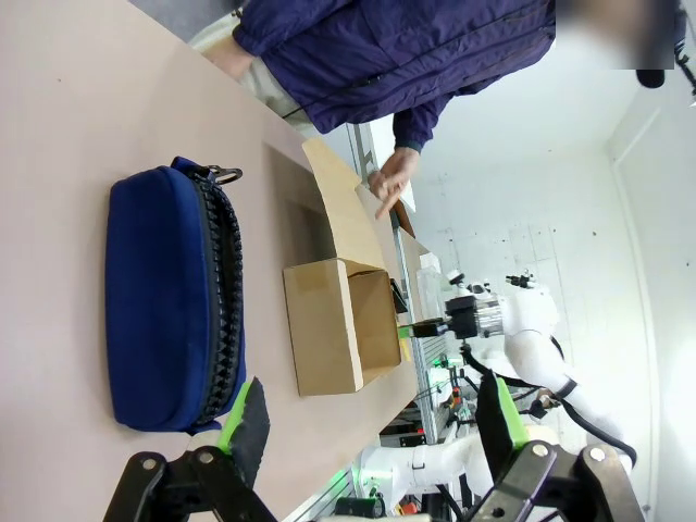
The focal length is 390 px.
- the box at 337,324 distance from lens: 0.518 m
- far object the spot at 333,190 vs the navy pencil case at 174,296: the spot at 333,190
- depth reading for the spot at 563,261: 3.162 m
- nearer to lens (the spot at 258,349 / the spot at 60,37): the spot at 60,37
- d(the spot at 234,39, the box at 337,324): 0.505 m
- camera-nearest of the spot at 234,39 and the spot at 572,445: the spot at 234,39
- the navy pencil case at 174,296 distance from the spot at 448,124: 2.711 m
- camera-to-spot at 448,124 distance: 2.622 m
